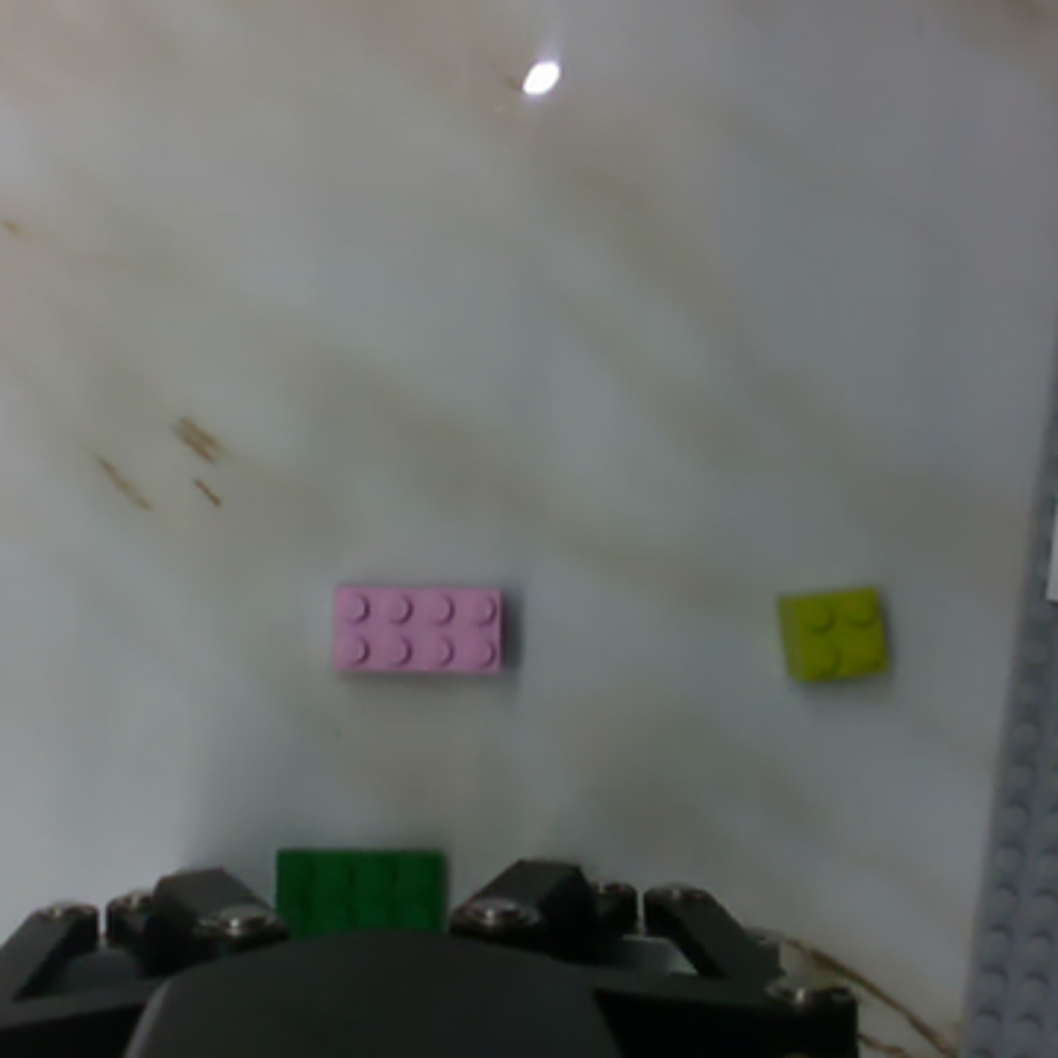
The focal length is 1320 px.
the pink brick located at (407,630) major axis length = 3.1 centimeters
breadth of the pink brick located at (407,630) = 1.5 centimeters
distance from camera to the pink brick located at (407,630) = 25.0 centimeters
